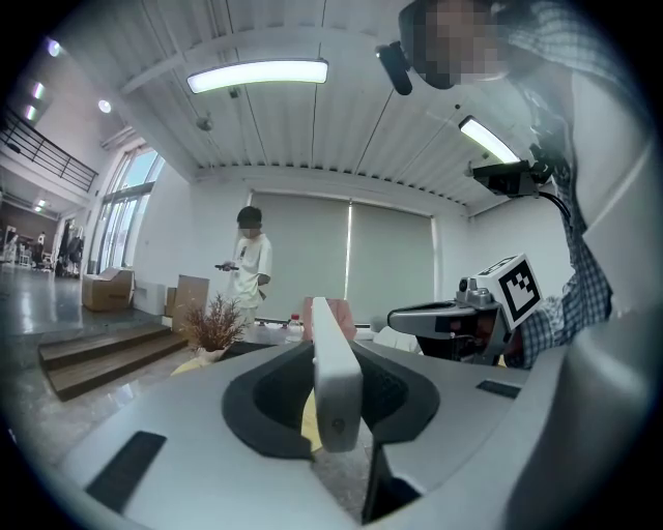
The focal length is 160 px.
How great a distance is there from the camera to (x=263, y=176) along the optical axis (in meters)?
2.218

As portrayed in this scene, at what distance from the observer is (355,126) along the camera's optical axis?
1.467 metres

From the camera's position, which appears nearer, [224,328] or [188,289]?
[224,328]

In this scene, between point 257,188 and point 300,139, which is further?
point 257,188

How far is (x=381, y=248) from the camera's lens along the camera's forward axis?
2567mm

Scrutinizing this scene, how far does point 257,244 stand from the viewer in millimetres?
1238

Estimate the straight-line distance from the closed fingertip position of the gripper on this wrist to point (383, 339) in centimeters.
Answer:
230.2

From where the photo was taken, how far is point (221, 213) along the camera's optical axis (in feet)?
7.064

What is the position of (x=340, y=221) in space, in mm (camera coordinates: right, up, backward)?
(182, 761, -2544)

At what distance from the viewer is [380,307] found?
245.4 centimetres

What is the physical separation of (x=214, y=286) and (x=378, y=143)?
3.029 metres

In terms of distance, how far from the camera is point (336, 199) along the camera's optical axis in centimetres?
257.7

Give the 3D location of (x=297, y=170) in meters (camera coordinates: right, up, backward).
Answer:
(-0.511, 1.567, -2.284)

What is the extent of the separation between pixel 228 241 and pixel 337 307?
1918 millimetres

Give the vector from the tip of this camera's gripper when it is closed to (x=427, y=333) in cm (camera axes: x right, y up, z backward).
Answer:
(9.4, -1.7, -3.1)

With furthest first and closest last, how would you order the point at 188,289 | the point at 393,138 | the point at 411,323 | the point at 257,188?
1. the point at 257,188
2. the point at 188,289
3. the point at 393,138
4. the point at 411,323

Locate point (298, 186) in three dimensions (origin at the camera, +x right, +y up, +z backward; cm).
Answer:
(-49.8, 130.6, -237.4)

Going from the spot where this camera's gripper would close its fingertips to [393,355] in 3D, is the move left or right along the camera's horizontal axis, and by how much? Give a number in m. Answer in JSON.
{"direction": "right", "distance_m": 0.028}

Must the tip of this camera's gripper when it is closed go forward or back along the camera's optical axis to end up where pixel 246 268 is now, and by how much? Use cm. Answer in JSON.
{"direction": "forward", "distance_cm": 110.1}

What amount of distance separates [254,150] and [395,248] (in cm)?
274.9

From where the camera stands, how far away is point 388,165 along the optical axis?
2.048 meters

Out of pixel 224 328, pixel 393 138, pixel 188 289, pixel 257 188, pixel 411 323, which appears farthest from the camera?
pixel 257 188

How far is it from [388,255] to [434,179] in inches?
60.30

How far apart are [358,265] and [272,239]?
4.715 ft

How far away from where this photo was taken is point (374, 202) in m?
2.603

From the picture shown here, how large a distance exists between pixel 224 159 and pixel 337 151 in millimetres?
1835
